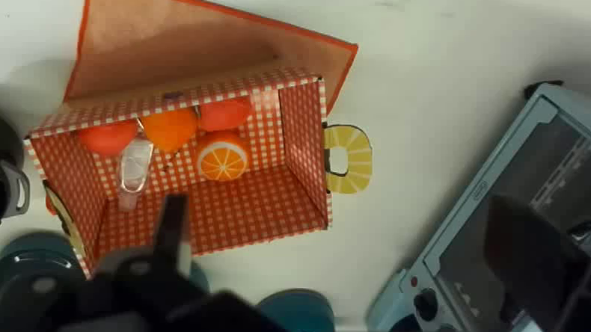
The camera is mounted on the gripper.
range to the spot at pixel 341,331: 85.0 cm
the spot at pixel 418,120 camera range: 65.4 cm
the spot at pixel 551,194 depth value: 60.2 cm
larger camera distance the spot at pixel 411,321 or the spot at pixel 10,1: The spot at pixel 411,321
